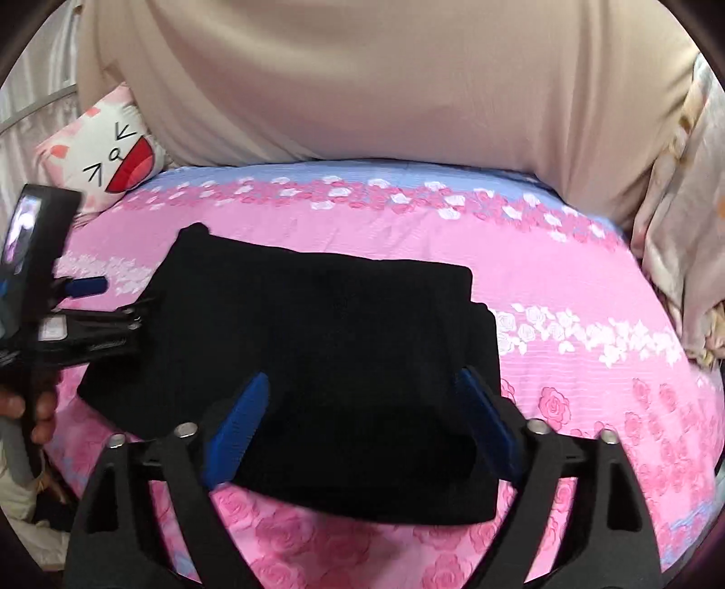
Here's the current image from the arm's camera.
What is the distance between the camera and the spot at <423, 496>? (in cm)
12.1 centimetres
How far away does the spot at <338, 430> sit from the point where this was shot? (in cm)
14.2 centimetres
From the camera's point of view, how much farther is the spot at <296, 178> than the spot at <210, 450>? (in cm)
44.1 centimetres
